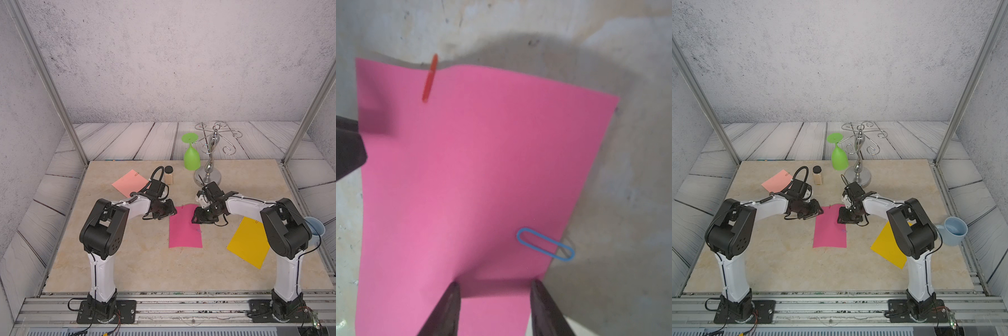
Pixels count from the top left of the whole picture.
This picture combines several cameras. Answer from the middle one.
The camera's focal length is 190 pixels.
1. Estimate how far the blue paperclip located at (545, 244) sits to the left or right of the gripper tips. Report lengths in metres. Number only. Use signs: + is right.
0.022
